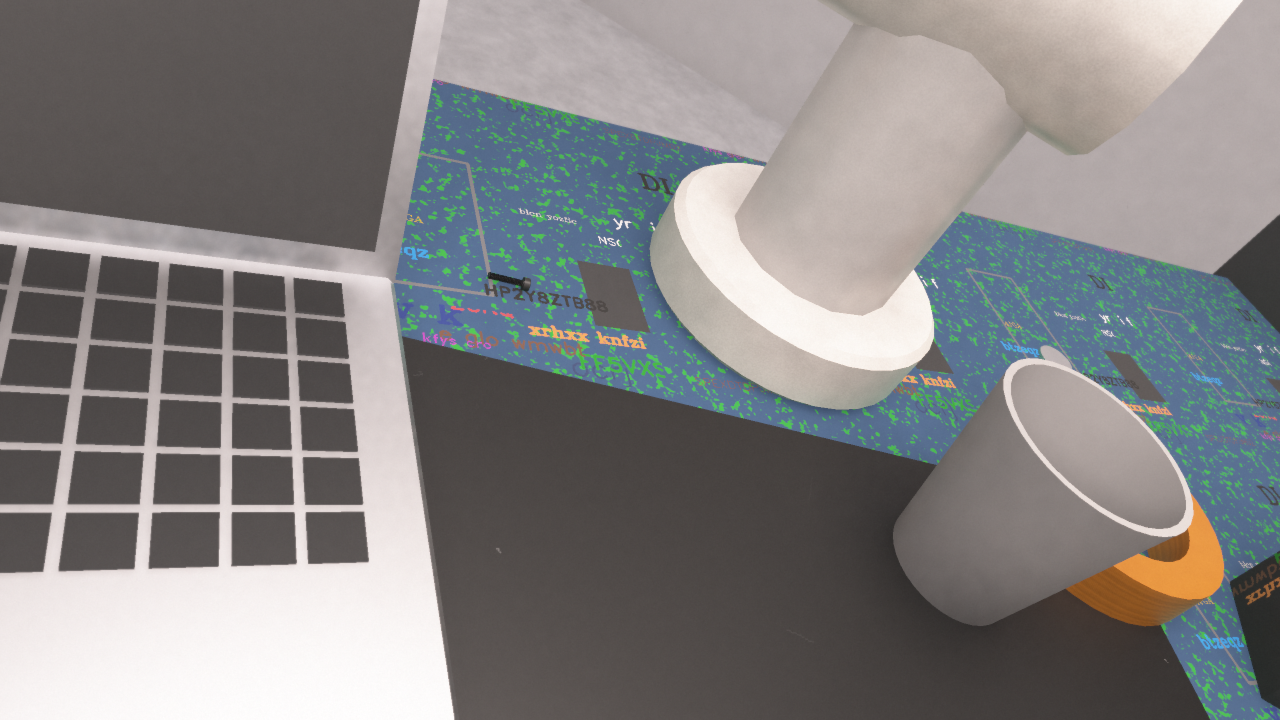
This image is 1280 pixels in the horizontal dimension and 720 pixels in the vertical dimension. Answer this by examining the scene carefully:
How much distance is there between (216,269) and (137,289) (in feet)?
0.084

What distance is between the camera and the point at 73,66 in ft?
0.869

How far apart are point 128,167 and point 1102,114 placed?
12.68 inches

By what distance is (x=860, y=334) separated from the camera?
1.312 feet

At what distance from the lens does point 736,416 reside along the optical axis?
1.253ft

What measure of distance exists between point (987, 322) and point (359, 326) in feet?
1.242

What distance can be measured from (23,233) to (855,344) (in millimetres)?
307

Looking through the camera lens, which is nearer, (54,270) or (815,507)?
(54,270)

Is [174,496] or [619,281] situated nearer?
[174,496]

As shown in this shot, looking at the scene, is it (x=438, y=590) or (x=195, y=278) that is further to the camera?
(x=195, y=278)

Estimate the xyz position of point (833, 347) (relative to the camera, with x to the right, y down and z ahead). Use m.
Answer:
(0.082, -0.005, 0.384)

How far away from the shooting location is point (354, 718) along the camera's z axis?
8.75 inches

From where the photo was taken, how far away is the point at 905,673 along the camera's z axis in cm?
32.3

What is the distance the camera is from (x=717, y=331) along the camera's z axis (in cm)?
39.2

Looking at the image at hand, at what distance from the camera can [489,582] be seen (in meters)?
0.278

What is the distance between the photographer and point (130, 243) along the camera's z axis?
11.48 inches

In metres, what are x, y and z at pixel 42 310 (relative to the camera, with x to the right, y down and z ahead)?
(-0.173, -0.014, 0.262)
